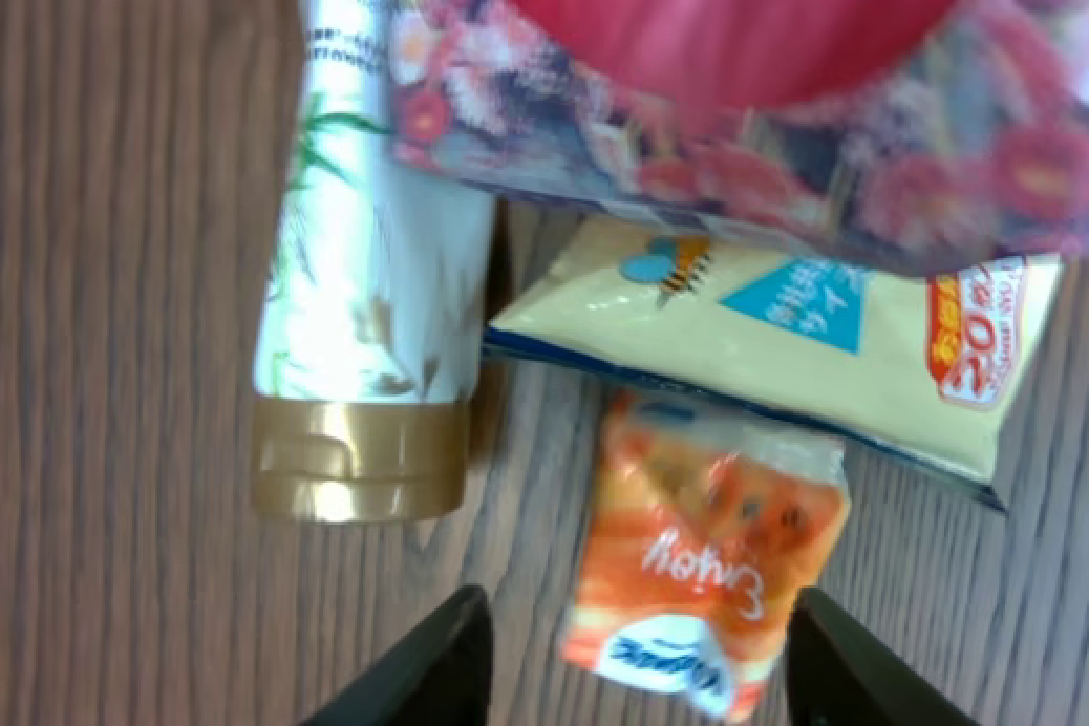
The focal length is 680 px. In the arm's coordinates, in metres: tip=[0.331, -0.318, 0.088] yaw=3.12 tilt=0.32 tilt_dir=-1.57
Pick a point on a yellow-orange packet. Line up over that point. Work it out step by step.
Yellow-orange packet: at (718, 502)
Going straight down, the gripper lands at: (638, 495)
Offset right in the picture ≈ 0.018 m
Offset up in the picture ≈ -0.001 m
Picture right, in the arm's axes = (cos(yaw), sin(yaw)) = (cos(3.12), sin(3.12)) = (-1.000, 0.022)
Picture up, in the arm's axes = (-sin(yaw), cos(yaw)) = (-0.022, -1.000)
Move = offset right × picture right + offset up × picture up = 0.018 × (-1.000, 0.022) + (-0.001) × (-0.022, -1.000) = (-0.018, 0.001) m
Target = tip + move = (0.331, -0.318) + (-0.018, 0.001) = (0.313, -0.317) m
Distance to move = √((-0.018)² + 0.001²) = 0.018 m
Lined up already (within 0.02 m)? 0.018 < 0.02, so yes
